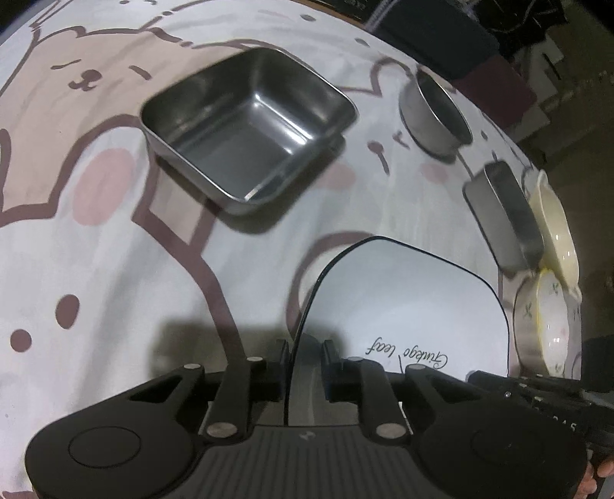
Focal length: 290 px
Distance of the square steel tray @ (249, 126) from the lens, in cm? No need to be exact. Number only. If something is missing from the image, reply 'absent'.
21
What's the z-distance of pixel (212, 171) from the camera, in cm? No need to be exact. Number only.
19
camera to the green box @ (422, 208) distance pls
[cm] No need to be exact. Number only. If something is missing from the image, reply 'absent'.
absent
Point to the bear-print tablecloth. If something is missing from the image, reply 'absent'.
(95, 269)
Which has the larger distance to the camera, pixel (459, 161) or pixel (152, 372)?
pixel (459, 161)
